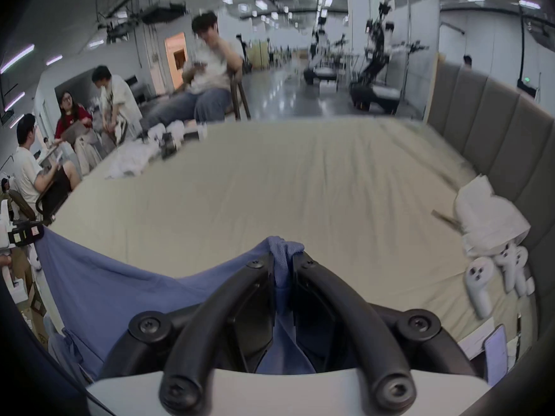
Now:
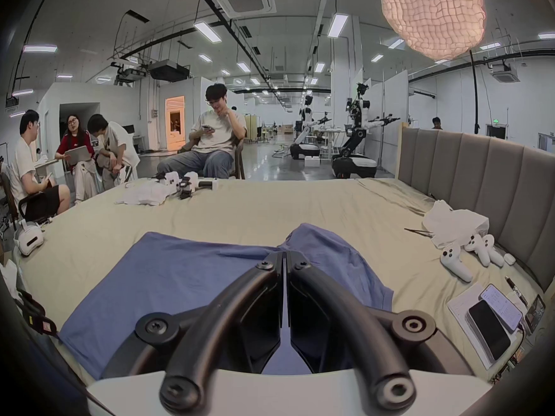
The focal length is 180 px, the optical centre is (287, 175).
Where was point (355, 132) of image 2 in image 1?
[376, 57]
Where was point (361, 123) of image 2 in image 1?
[384, 48]
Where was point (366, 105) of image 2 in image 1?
[390, 28]
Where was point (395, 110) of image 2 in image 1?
[424, 38]
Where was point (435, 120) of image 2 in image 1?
[466, 58]
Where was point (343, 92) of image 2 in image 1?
[362, 14]
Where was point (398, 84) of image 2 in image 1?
[427, 10]
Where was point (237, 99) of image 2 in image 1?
[245, 26]
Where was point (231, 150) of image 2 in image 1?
[228, 84]
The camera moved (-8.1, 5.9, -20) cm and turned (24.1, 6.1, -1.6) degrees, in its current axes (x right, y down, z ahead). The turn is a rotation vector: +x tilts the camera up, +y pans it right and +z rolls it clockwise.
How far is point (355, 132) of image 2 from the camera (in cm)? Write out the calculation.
In image 1: (376, 57)
Lens distortion: too large to triangulate
Depth by eye ~ 258.9 cm
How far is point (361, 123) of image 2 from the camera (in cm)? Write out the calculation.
In image 1: (384, 48)
Lens distortion: too large to triangulate
Depth by eye ~ 244.8 cm
